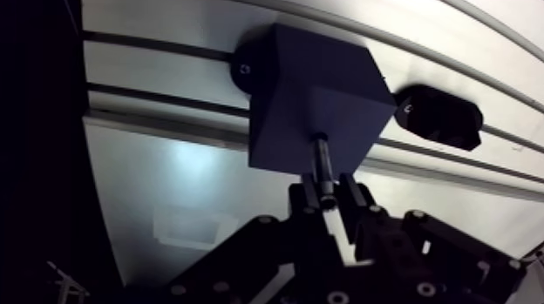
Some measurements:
From the camera's viewpoint, the closer of the slotted table located at column 161, row 82 and the dark blue block located at column 314, row 91 is the dark blue block.
The camera is separated from the black oval holder located at column 439, row 118 by 264 millimetres.
The spot at pixel column 527, row 120 lies at roughly 289 millimetres from the camera.
The spot at pixel column 395, row 256 sits 99 millimetres from the camera.
